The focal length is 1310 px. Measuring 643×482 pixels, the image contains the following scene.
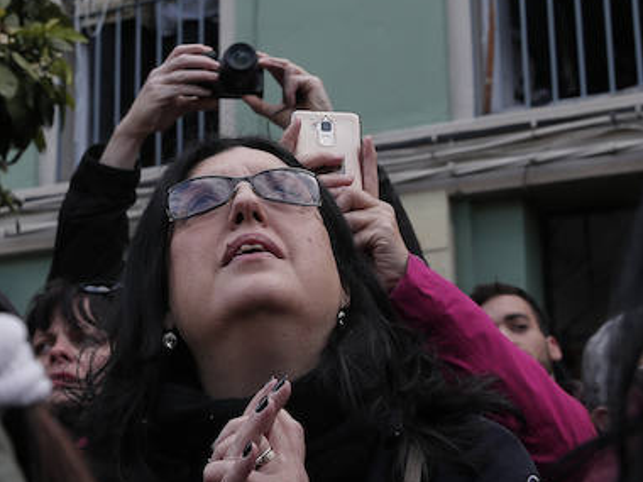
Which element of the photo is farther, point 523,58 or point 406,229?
point 523,58

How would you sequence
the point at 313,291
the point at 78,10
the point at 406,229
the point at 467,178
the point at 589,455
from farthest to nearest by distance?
the point at 78,10 → the point at 467,178 → the point at 406,229 → the point at 313,291 → the point at 589,455

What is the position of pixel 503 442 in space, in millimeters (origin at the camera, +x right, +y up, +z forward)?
(348, -385, 2533)

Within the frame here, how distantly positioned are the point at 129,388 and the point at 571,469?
4.24 ft

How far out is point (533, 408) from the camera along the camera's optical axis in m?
2.84

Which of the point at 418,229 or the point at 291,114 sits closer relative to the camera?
the point at 291,114

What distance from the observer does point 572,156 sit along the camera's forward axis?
7.16 m

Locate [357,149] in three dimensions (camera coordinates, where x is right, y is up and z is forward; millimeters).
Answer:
(90, 228, 3258)

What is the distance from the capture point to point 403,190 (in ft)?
24.4

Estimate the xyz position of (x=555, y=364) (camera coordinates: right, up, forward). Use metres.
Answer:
(1.00, -0.52, 5.62)

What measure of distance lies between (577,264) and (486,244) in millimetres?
580

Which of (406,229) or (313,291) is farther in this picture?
(406,229)

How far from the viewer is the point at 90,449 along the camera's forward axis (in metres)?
2.72

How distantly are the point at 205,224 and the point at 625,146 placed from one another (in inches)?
181

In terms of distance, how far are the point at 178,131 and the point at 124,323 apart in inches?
214

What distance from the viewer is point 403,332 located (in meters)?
2.86

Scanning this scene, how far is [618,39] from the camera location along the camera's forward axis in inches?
300

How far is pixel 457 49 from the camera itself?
7555mm

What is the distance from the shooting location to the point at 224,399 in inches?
102

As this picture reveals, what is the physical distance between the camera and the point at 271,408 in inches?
86.9

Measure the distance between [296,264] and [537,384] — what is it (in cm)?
60

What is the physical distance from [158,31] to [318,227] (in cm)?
579

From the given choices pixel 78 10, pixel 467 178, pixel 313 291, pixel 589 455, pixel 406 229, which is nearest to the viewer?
pixel 589 455
